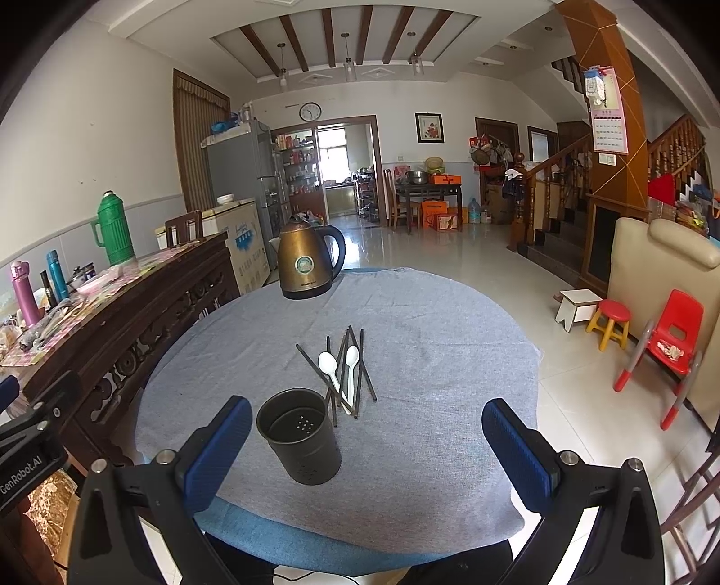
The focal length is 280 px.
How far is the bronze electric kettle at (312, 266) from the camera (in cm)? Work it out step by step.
Real size ≈ 22.4 cm
Edge pixels: (302, 219), (319, 294)
Size in pixels = √((319 − 302)² + (294 − 219)²) = 77 px
Depth = focal length × real size / size in pixels = 280 × 22.4 / 77 = 81.5 cm
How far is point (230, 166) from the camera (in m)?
2.52
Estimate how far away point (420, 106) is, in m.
3.74
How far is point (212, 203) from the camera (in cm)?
266.6
